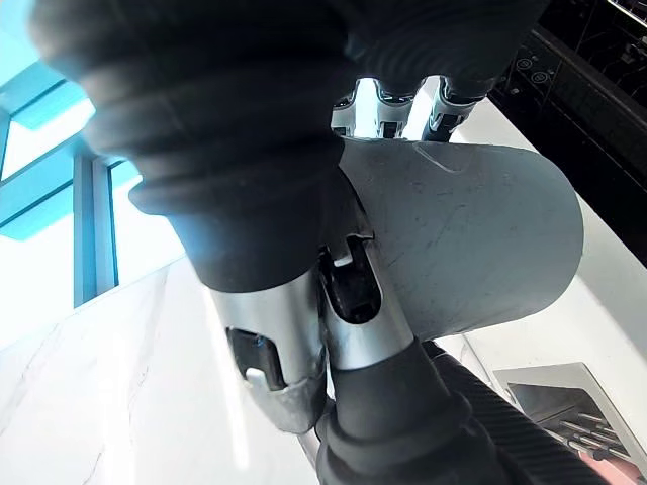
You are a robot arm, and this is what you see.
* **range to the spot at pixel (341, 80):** 2in
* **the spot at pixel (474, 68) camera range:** 3in
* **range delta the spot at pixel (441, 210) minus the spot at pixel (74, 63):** 2in
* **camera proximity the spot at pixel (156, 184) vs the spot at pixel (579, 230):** the spot at pixel (156, 184)
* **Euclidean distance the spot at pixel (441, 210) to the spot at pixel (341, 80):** 2in
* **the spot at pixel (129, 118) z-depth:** 2in
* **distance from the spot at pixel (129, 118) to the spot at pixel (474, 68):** 3in
